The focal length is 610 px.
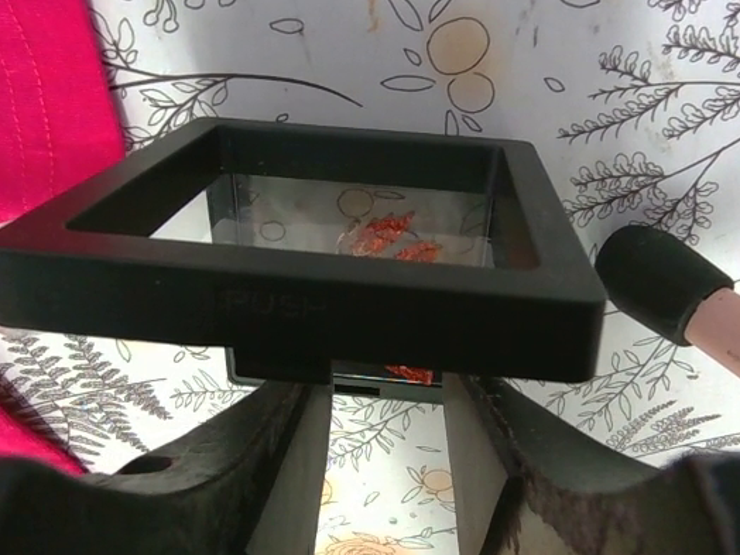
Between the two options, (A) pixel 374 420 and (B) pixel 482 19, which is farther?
(A) pixel 374 420

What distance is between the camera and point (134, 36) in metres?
0.13

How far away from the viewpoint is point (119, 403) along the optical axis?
189 millimetres

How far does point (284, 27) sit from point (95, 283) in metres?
0.08

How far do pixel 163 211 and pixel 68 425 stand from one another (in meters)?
0.13

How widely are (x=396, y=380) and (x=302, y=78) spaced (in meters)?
0.08

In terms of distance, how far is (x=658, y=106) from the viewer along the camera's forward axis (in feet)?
0.41

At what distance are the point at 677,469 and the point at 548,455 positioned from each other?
0.04m

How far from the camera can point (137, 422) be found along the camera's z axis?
19.3 centimetres

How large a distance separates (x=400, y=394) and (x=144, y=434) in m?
0.09

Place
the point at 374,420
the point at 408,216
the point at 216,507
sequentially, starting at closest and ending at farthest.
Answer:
1. the point at 216,507
2. the point at 408,216
3. the point at 374,420

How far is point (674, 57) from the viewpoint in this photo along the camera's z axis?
0.12m

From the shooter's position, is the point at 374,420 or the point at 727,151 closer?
the point at 727,151

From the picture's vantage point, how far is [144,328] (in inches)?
2.66

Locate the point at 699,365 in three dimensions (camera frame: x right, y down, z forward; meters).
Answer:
(0.087, 0.023, 0.158)

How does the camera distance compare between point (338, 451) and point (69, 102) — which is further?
point (338, 451)

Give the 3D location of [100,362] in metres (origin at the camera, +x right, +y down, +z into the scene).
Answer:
(-0.079, 0.025, 0.181)

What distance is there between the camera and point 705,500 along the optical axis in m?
0.03

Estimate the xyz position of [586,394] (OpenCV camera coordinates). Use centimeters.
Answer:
(6.0, 3.3, 16.8)

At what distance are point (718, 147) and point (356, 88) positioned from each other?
0.259 feet

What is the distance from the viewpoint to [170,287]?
65mm

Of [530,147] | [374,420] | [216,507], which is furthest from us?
[374,420]

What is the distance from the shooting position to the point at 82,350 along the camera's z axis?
18.0 centimetres
